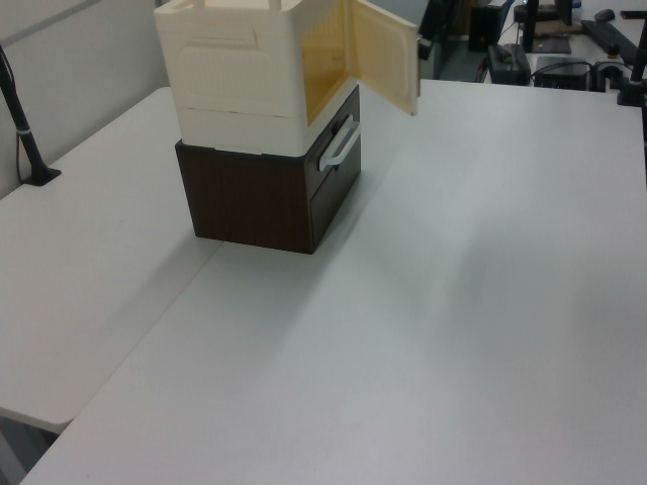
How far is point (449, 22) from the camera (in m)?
1.069
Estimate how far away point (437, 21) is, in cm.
96.1
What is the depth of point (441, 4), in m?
0.948
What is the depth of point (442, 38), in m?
1.089
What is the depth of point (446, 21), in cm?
98.8
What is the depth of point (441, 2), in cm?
94.9
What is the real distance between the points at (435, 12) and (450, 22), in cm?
12.4
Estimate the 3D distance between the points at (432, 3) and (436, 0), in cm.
0.7
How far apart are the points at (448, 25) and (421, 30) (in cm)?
11.9
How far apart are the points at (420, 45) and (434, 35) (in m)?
0.045
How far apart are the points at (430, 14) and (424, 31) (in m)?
0.028
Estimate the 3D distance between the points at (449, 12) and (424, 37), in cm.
5.4
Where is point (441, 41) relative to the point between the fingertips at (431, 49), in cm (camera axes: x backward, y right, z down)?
-2.9, 2.3, -2.2
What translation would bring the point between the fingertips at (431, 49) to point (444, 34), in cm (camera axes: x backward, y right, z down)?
-2.0, 2.7, -3.1
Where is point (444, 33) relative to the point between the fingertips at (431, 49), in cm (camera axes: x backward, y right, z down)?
-1.9, 2.6, -3.3
